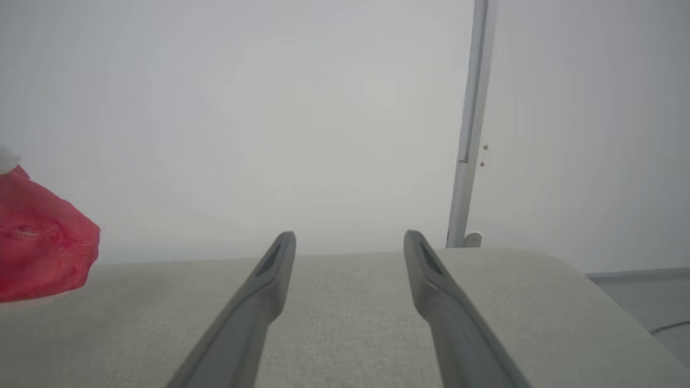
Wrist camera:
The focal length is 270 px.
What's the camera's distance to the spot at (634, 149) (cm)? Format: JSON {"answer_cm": 62}
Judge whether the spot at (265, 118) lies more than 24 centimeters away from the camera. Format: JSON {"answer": true}
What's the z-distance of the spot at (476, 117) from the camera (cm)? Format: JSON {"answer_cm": 56}
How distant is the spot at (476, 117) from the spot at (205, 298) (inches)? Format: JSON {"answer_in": 23}
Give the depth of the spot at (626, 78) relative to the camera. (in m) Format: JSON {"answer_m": 0.55}
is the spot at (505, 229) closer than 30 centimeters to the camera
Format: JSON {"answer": false}
